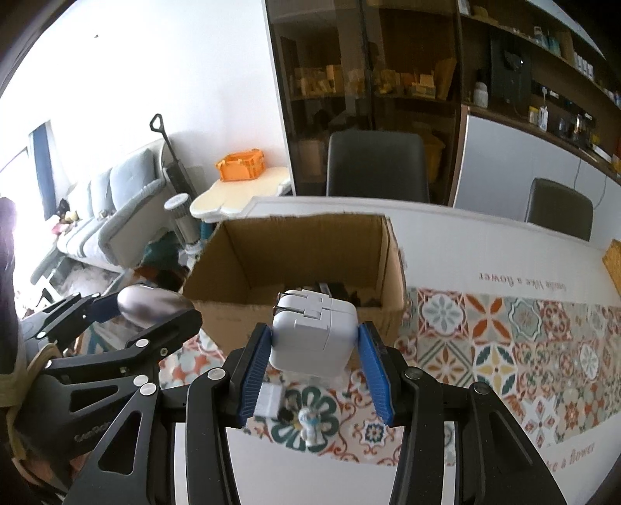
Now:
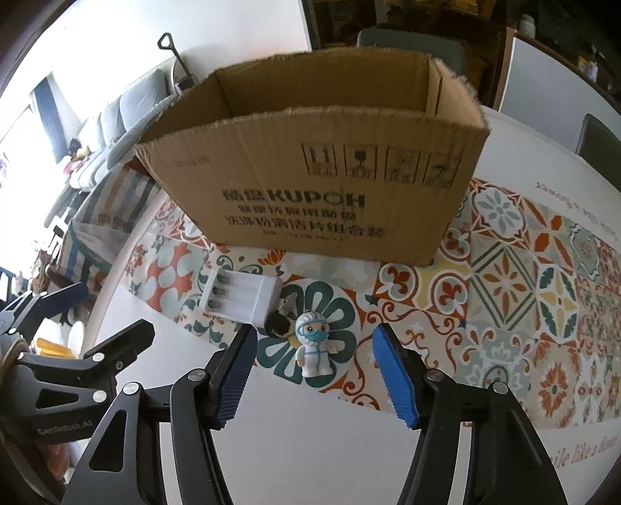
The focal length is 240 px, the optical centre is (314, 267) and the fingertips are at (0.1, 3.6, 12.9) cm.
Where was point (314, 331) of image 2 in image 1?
[311, 418]
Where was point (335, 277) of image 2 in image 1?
[320, 383]
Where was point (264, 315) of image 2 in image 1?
[276, 410]
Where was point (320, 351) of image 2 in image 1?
[316, 430]
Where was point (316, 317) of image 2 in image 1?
[311, 409]
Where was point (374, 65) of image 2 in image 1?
[344, 227]
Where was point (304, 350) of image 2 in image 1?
[306, 430]
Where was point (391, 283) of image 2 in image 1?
[359, 383]
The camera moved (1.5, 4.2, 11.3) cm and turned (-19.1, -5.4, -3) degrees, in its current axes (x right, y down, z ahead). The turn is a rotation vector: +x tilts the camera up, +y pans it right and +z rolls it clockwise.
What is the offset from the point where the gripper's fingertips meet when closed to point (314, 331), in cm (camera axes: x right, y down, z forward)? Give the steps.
Same point in image 1: (311, 418)
Lens distortion: too large to triangulate
Depth by eye ≈ 17.5 cm
Right of the camera = (x - centre x) × depth / focal length = (314 - 314) × 17.5 / 240 = 0.0 cm
Down from the camera = (y - centre y) × depth / focal length = (331 - 267) × 17.5 / 240 = 4.7 cm
From the fingertips = (right, down, depth) - fingertips = (0.0, 4.7, 17.5) - (0.1, 3.6, 12.9) = (-0.1, 1.1, 4.6) cm
Is that point where the fingertips would close? no
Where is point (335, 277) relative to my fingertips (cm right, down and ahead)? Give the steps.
Same point in image 1: (320, 383)
Lens distortion: too large to triangulate
Depth by eye ≈ 22.1 cm
Right of the camera = (x - centre x) × depth / focal length = (335 - 314) × 22.1 / 240 = 1.9 cm
Down from the camera = (y - centre y) × depth / focal length = (277 - 267) × 22.1 / 240 = 0.9 cm
From the fingertips = (right, down, depth) - fingertips = (1.9, 0.9, 22.1) - (0.1, 3.6, 12.9) = (1.8, -2.7, 9.2) cm
Is that point where the fingertips would close? no
